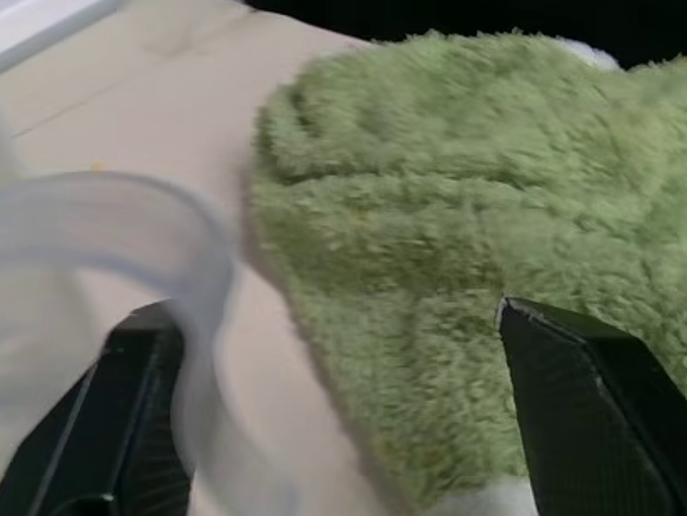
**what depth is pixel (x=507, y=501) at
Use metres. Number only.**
0.116

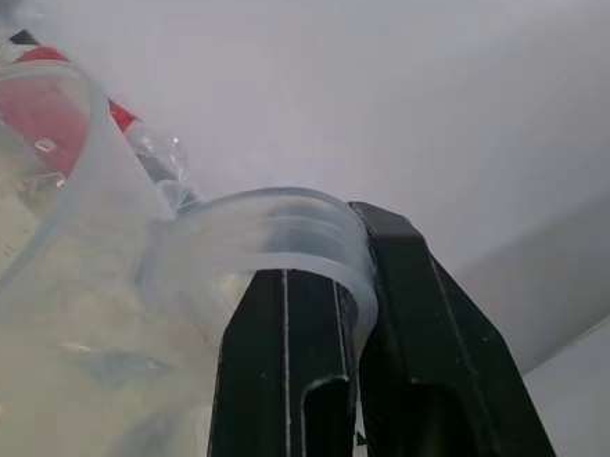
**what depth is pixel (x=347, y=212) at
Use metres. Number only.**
0.085

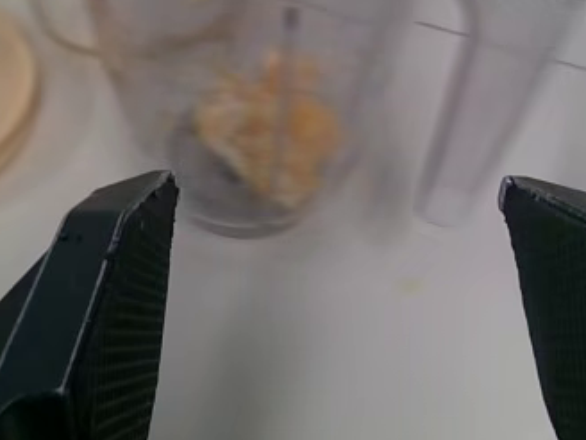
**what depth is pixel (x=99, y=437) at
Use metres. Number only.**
0.063

